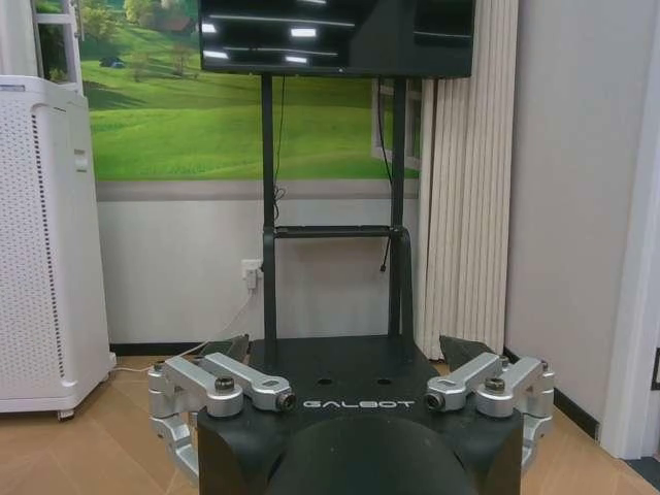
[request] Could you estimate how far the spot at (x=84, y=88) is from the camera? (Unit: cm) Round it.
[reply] 160
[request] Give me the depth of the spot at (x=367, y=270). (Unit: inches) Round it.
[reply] 71
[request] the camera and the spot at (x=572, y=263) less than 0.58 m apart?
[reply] No
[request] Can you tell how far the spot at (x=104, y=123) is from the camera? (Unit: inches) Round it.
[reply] 64
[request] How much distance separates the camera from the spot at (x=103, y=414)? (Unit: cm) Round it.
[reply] 136
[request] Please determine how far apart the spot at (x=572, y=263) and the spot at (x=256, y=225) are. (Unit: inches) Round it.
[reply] 47
